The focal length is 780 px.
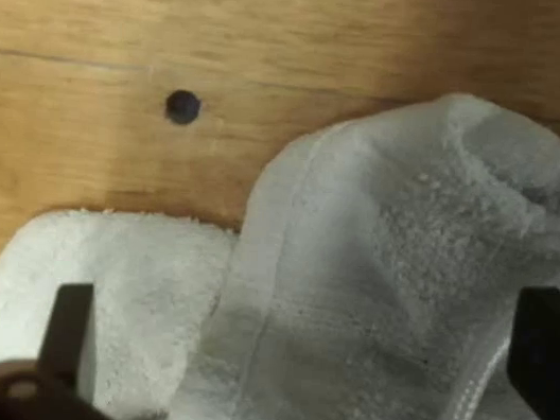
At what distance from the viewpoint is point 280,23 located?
0.663 feet

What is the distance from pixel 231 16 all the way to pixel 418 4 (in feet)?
0.151

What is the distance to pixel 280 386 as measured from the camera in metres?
0.185

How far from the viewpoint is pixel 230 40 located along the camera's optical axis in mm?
202

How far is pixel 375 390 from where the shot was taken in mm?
186

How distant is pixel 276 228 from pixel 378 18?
0.059 meters

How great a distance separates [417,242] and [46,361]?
98 mm

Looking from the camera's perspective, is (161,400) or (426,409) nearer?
(426,409)

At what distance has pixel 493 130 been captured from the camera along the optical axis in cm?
18.9

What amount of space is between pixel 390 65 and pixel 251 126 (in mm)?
38

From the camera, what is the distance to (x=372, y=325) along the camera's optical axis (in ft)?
0.619

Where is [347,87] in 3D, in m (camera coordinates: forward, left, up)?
(0.203, -0.017, 0.031)

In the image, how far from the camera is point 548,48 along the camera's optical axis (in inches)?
7.87

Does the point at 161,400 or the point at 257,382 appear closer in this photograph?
the point at 257,382

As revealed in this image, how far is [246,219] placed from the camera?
200 millimetres

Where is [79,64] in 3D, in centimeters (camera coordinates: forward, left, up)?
(20.4, 5.4, 3.9)

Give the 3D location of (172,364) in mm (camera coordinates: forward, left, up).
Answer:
(216, 30, -43)

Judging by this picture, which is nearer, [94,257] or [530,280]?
[530,280]

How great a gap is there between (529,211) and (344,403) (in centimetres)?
6.1

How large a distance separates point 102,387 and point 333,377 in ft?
0.235

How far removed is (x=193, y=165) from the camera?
20.9cm
